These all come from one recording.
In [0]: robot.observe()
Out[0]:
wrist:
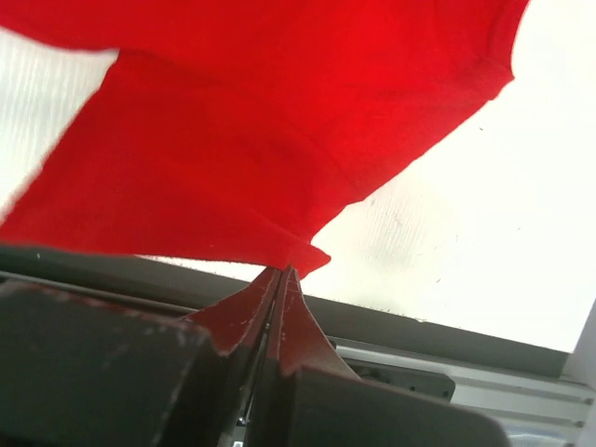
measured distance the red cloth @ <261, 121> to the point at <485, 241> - 22.3 centimeters
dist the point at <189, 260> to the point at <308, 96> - 15.1 centimeters
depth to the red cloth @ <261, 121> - 27.1 centimeters
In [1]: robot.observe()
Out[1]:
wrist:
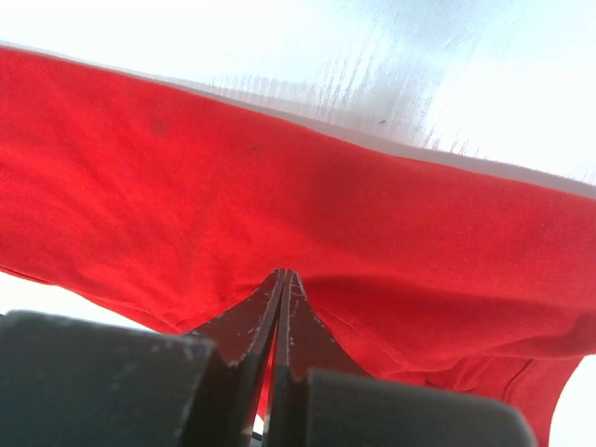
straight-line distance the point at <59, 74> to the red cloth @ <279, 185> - 13.9 centimeters
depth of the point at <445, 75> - 15.6 centimeters
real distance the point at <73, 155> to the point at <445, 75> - 21.6 centimeters
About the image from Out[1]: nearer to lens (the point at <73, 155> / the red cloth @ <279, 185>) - the red cloth @ <279, 185>
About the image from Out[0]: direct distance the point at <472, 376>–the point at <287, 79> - 29.9 centimeters
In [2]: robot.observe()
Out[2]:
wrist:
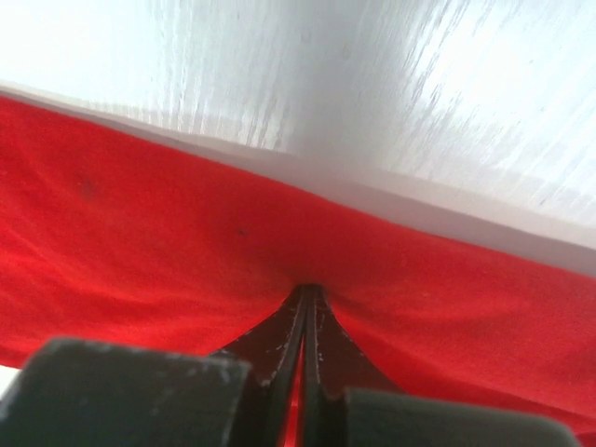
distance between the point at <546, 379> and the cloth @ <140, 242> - 19.6 centimeters
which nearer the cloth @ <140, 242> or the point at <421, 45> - the point at <421, 45>
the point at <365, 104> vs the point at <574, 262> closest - the point at <365, 104>
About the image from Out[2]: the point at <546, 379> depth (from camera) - 16.5 centimeters
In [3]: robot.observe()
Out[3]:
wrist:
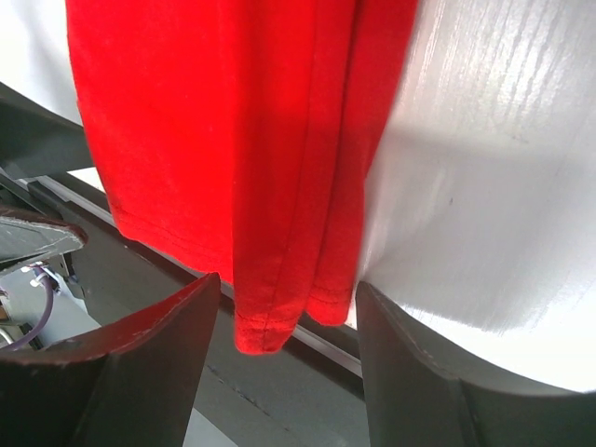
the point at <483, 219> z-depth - 11.4 centimeters
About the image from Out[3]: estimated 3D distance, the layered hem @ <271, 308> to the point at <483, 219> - 8.9 centimeters
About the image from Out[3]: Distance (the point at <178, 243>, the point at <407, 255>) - 11.9 centimeters
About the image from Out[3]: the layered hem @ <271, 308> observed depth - 15.6 centimeters
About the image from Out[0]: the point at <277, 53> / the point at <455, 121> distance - 15.5 centimeters
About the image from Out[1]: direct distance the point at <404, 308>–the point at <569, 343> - 8.6 centimeters
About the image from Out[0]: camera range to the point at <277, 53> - 25.7 centimeters
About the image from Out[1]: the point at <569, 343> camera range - 19.0 centimeters
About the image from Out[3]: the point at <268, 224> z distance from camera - 14.1 centimeters
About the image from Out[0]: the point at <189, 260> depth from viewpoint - 27.2 centimeters
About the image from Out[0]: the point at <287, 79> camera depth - 26.4 centimeters
